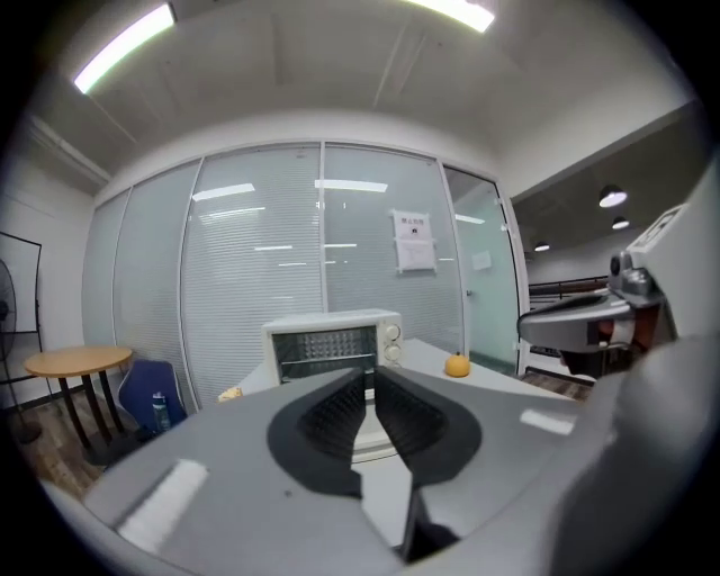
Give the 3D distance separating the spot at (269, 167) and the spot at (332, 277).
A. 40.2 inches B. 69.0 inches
A. 40.2 inches
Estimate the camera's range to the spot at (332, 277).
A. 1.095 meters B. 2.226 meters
A. 1.095 meters
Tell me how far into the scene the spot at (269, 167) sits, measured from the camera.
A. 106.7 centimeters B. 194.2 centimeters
A. 106.7 centimeters
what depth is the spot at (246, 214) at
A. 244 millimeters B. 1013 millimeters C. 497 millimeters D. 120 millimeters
B. 1013 millimeters
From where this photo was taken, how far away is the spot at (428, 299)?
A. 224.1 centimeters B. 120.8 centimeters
B. 120.8 centimeters
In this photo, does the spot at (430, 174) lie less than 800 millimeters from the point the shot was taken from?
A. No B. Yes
A. No
